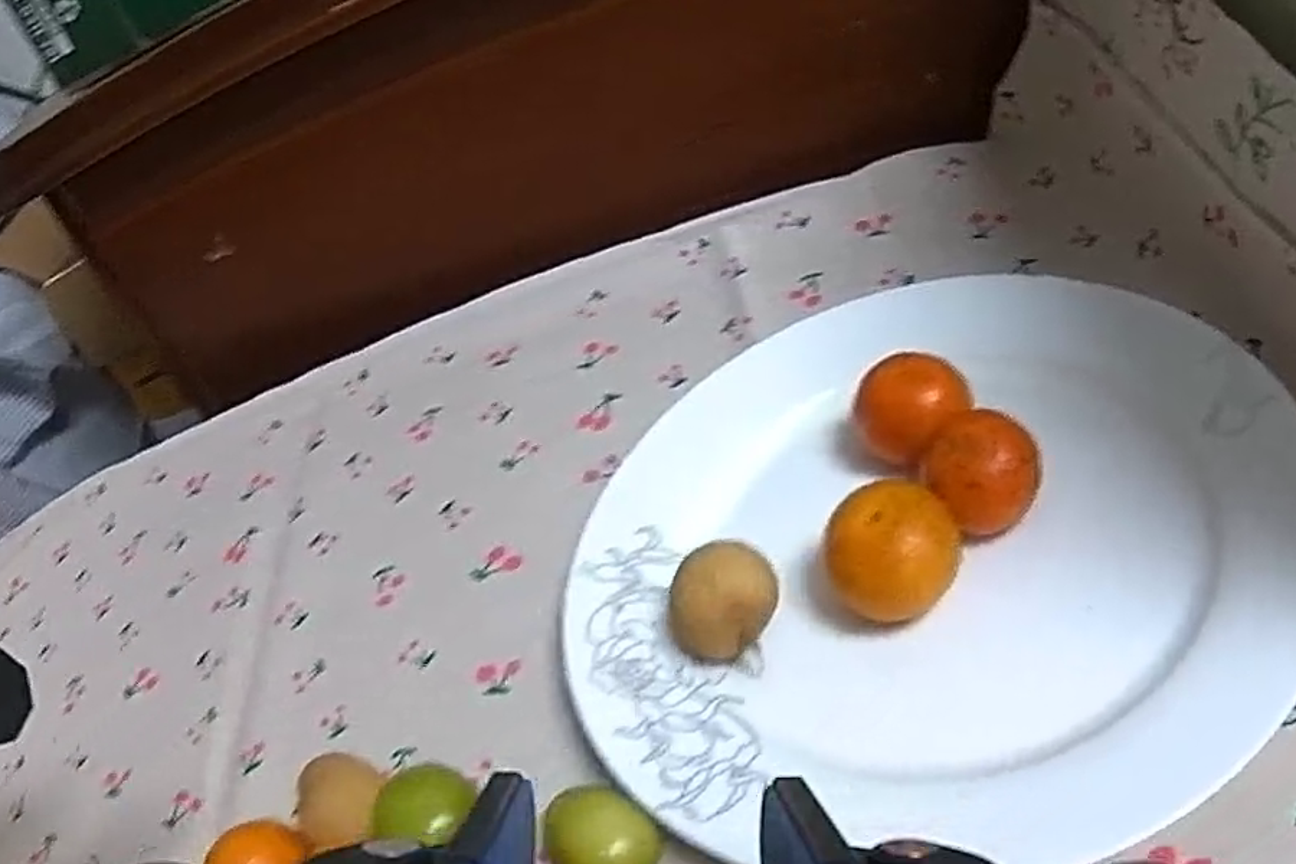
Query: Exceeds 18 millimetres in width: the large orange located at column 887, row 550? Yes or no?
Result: Yes
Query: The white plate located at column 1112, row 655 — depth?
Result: 232 millimetres
